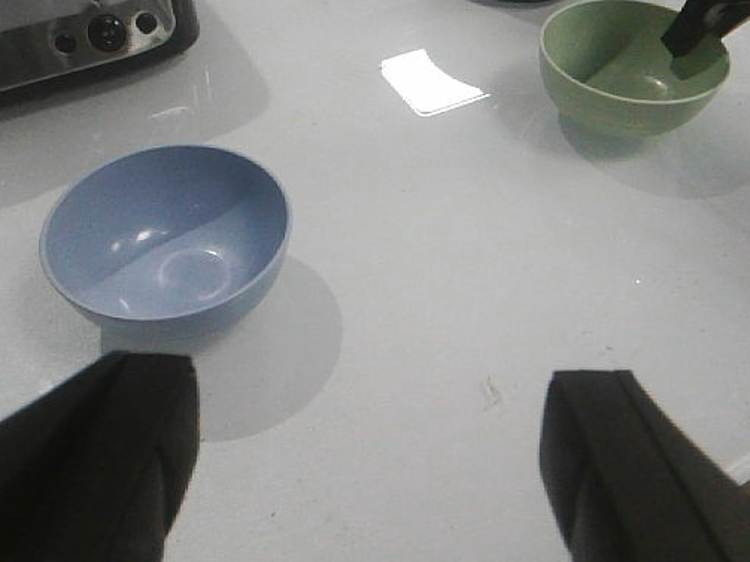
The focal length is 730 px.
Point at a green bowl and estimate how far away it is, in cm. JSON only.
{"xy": [612, 78], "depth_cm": 57.9}
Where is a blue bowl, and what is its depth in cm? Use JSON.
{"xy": [164, 246], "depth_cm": 44.6}
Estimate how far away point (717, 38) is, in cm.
52.6
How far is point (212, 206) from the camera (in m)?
0.453
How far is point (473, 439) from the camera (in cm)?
37.4
